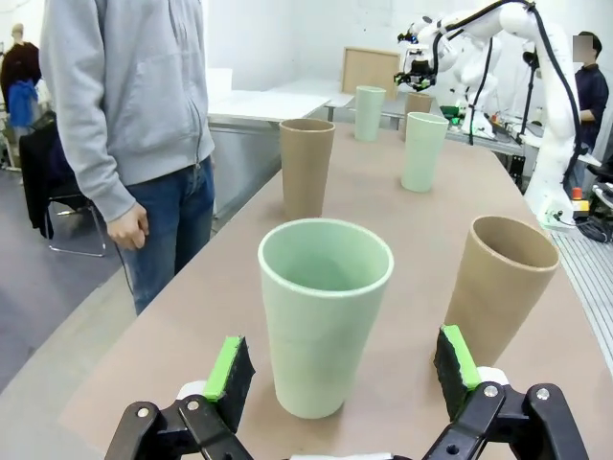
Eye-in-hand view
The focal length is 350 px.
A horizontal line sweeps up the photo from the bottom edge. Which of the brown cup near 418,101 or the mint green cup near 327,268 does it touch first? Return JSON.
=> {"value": "the mint green cup"}
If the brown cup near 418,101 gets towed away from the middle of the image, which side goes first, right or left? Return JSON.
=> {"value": "right"}
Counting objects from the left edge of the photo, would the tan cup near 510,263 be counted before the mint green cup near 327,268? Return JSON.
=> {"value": "no"}
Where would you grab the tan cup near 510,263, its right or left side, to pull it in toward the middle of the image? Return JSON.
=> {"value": "left"}
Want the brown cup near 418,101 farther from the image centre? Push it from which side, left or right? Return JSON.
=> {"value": "left"}
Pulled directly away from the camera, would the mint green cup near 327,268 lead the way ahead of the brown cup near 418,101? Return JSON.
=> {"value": "no"}
